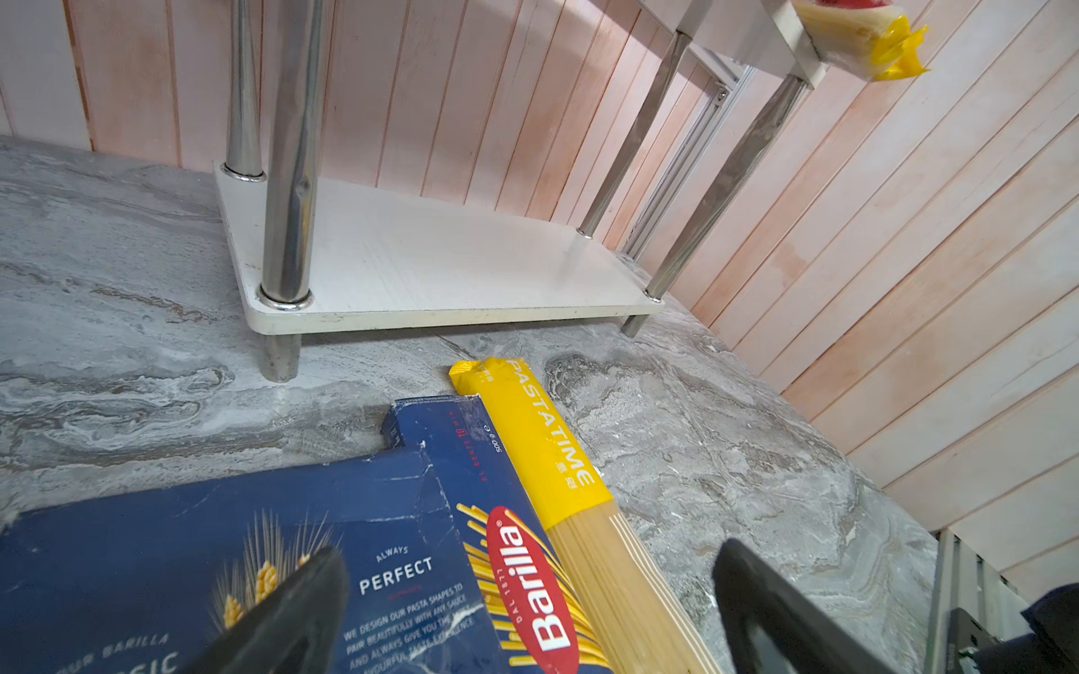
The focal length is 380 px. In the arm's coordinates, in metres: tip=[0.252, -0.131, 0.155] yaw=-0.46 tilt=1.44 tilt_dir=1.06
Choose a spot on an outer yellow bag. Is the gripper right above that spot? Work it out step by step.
Outer yellow bag: at (649, 640)
Spot straight below the gripper: below the picture
Offset right in the picture ≈ 0.131 m
Offset up in the picture ≈ 0.042 m
Picture right, in the arm's axes = (cos(yaw), sin(yaw)) = (cos(-0.46), sin(-0.46)) = (0.896, -0.444)
Picture up, in the arm's axes = (-sin(yaw), cos(yaw)) = (0.444, 0.896)
Move = offset right · picture right + offset up · picture up = 0.131 · (0.896, -0.444) + 0.042 · (0.444, 0.896) = (0.136, -0.021) m
New position = tip + move = (0.252, -0.131) + (0.136, -0.021) = (0.388, -0.152) m
Length of the move = √(0.136² + (-0.021)²) = 0.138 m
Lined up (within 0.02 m)? 0.138 ≥ 0.02, so no
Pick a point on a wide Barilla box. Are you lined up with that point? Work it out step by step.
Wide Barilla box: at (548, 640)
Spot straight below the gripper: below the picture
Offset right in the picture ≈ 0.044 m
Offset up in the picture ≈ 0.016 m
Picture right, in the arm's axes = (cos(yaw), sin(yaw)) = (cos(-0.46), sin(-0.46)) = (0.896, -0.444)
Picture up, in the arm's axes = (-sin(yaw), cos(yaw)) = (0.444, 0.896)
Move = offset right · picture right + offset up · picture up = 0.044 · (0.896, -0.444) + 0.016 · (0.444, 0.896) = (0.047, -0.005) m
New position = tip + move = (0.252, -0.131) + (0.047, -0.005) = (0.299, -0.136) m
Length of the move = √(0.047² + (-0.005)²) = 0.047 m
Lined up (within 0.02 m)? 0.047 ≥ 0.02, so no
